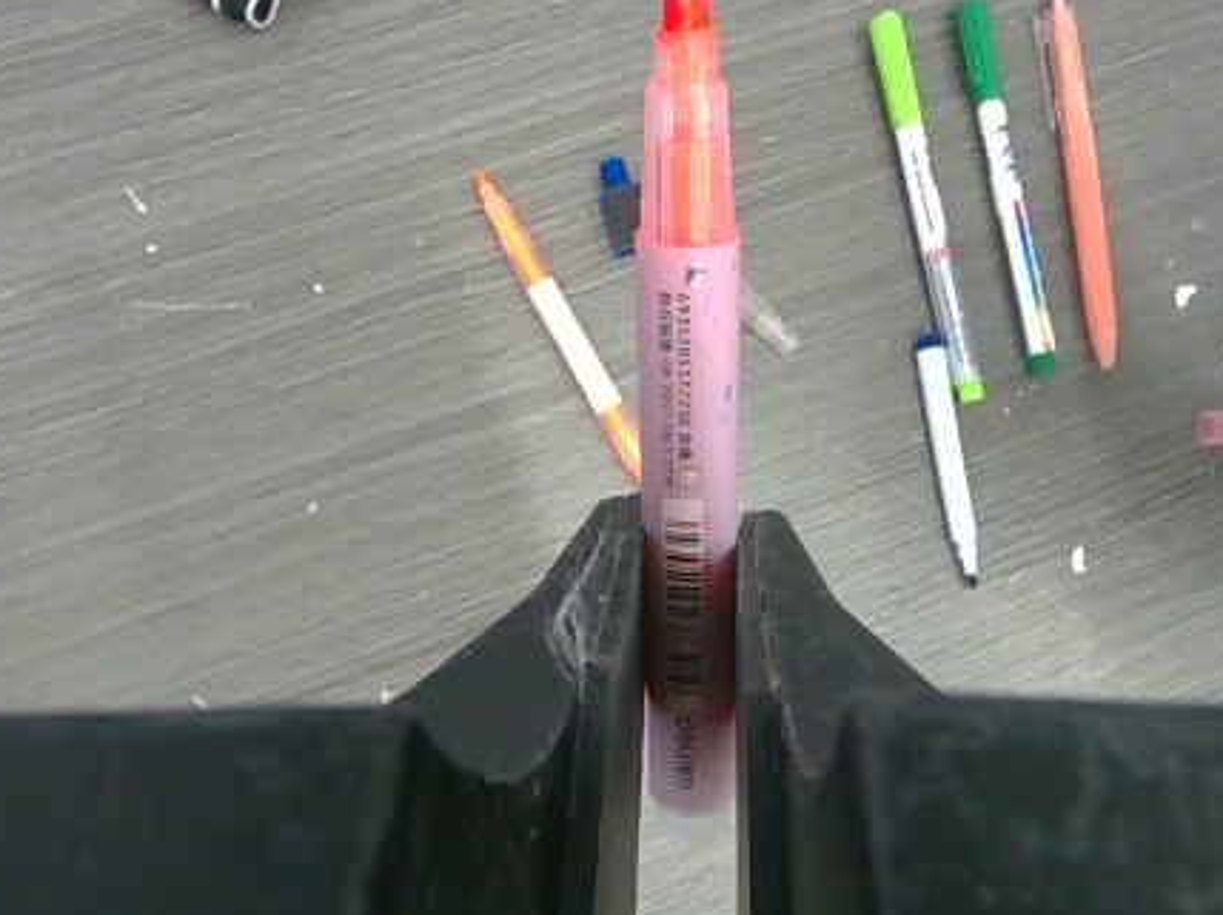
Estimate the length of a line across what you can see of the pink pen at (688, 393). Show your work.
Actual size ≈ 1.0 cm
Edges: (640, 393), (736, 393)
Size in pixels = 736 - 640 = 96 px
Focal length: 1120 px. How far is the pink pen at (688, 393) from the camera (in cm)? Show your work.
Distance = focal length · actual size / size in pixels = 1120 · 1.0 / 96 = 11.7 cm
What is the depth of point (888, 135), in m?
0.404
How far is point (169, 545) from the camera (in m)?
0.354
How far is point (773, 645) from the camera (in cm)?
9.4
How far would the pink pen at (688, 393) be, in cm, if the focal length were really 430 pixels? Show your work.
Distance = focal length · actual size / size in pixels = 430 · 1.0 / 96 = 4.5 cm
